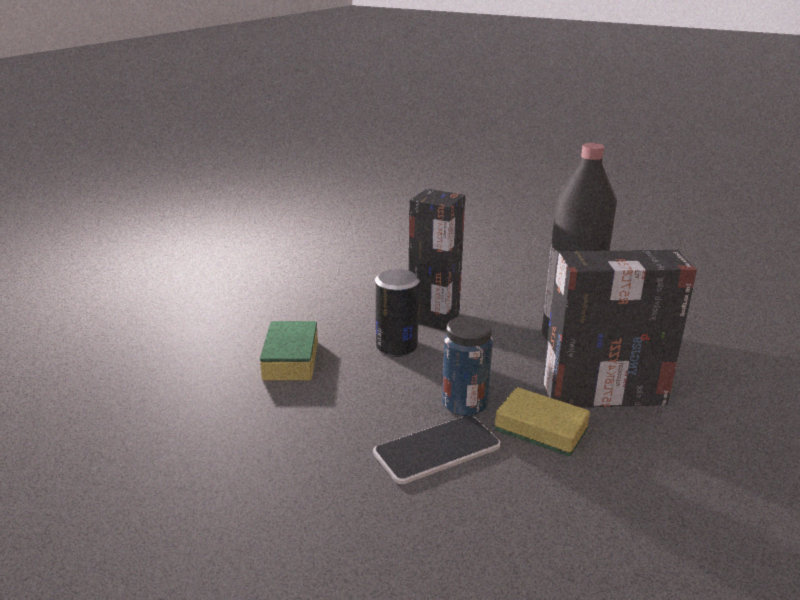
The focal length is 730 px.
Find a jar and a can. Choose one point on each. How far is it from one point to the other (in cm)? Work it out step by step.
Jar: pixel (467, 365), depth ~ 93.9 cm
Can: pixel (397, 312), depth ~ 107.6 cm
Gap across the image ~ 11.3 cm
Depth gap = 107.6 - 93.9 = 13.7 cm
Straight-line distance = sqrt(gap across the image**2 + depth gap**2) = sqrt(11.3**2 + 13.7**2) = 17.8 cm
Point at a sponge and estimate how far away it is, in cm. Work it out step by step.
Position in the image: (289, 350)
Edge pixels: (262, 350), (316, 350)
Size in the image = 316 - 262 = 54 px
Actual size ~ 7.9 cm
Distance = focal length * actual size / size in the image = 730 * 7.9 / 54 = 106.8 cm
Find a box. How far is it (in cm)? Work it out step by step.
Position in the image: (437, 254)
Edge pixels: (431, 326), (437, 190)
Size in the image = sqrt((437 - 431)**2 + (326 - 190)**2) = 136 px
Actual size ~ 22.2 cm
Distance = focal length * actual size / size in the image = 730 * 22.2 / 136 = 119.2 cm
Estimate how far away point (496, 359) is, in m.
1.111
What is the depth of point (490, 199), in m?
1.758
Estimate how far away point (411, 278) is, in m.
1.082
